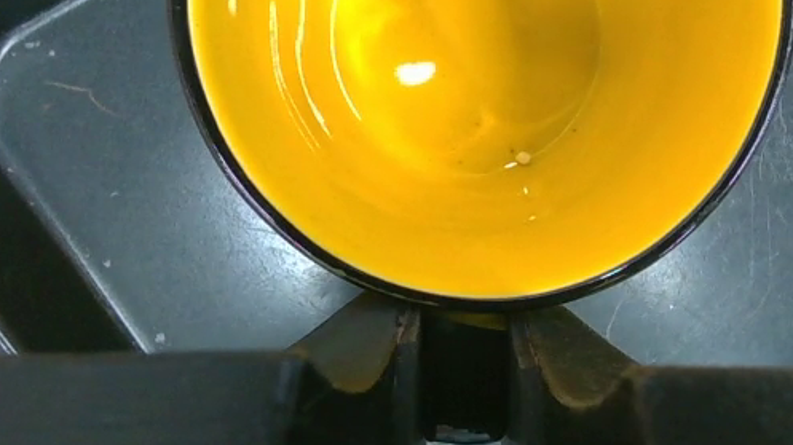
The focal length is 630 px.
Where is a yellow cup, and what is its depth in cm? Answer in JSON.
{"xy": [484, 23], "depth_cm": 14.4}
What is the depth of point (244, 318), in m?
0.172
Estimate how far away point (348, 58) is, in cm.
13.6
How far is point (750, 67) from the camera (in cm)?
9.7
